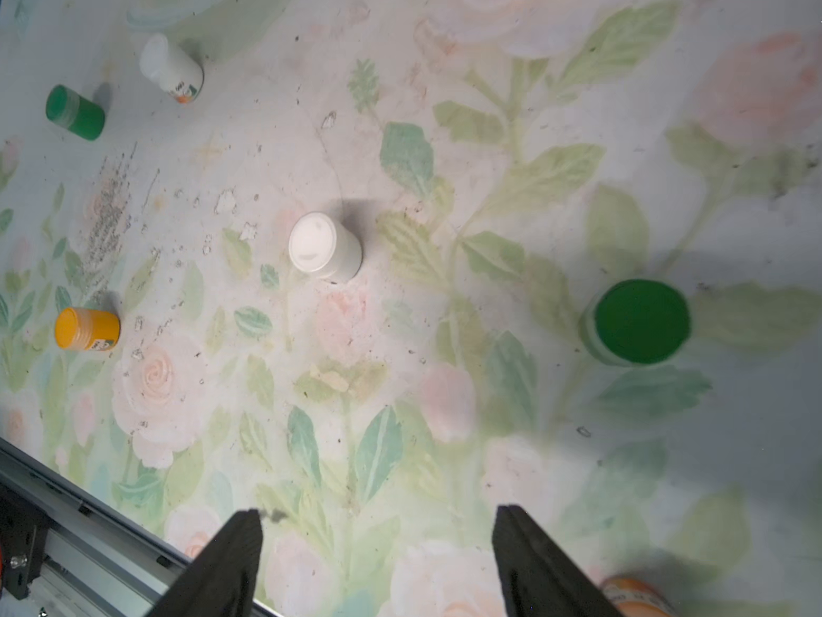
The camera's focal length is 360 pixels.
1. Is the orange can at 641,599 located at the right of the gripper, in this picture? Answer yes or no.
yes
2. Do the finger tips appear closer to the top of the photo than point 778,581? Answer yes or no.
yes
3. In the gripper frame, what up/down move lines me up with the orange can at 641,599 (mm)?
71 mm down
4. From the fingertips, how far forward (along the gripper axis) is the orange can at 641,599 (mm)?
about 20 mm
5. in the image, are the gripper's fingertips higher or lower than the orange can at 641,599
higher
